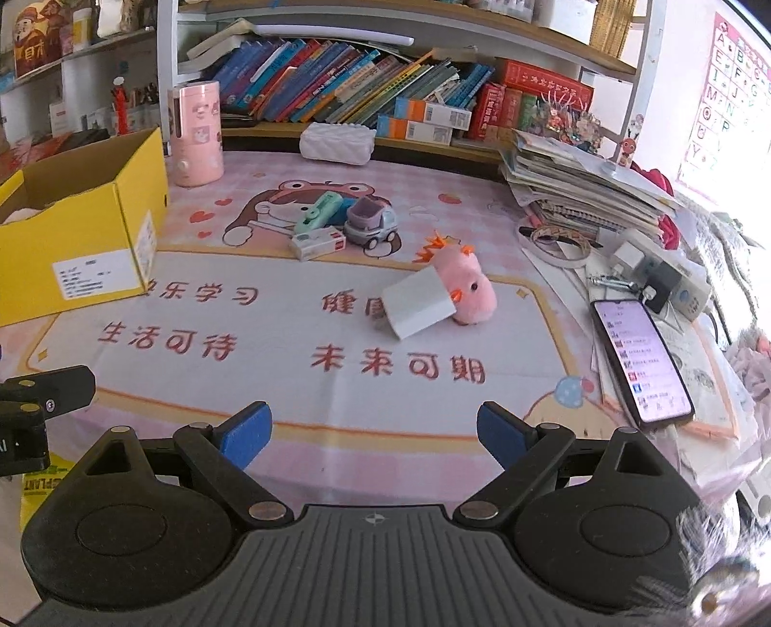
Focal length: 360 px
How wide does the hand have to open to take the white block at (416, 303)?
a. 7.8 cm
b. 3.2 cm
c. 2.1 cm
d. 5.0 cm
d. 5.0 cm
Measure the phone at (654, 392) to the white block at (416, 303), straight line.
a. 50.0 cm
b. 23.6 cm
b. 23.6 cm
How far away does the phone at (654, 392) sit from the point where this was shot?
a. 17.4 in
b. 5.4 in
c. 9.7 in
c. 9.7 in
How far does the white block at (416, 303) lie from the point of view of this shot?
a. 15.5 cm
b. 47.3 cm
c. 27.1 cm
c. 27.1 cm
